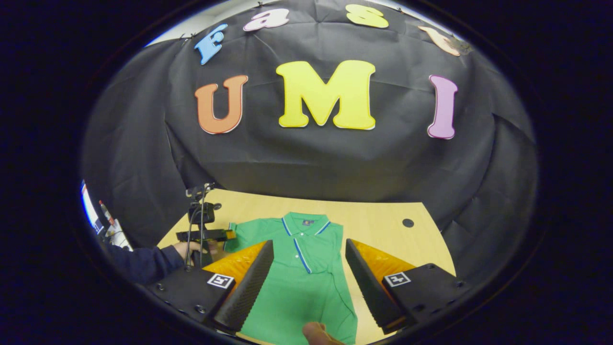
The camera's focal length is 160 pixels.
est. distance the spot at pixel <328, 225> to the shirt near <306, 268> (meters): 0.21
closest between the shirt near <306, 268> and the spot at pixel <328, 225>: shirt near <306, 268>
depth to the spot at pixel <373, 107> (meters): 0.45
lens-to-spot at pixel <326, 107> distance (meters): 0.48
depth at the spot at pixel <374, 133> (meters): 0.49
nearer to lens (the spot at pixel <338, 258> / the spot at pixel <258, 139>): spot at pixel <338, 258>
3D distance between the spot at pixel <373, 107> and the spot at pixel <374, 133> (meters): 0.11
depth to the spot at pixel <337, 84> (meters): 0.43
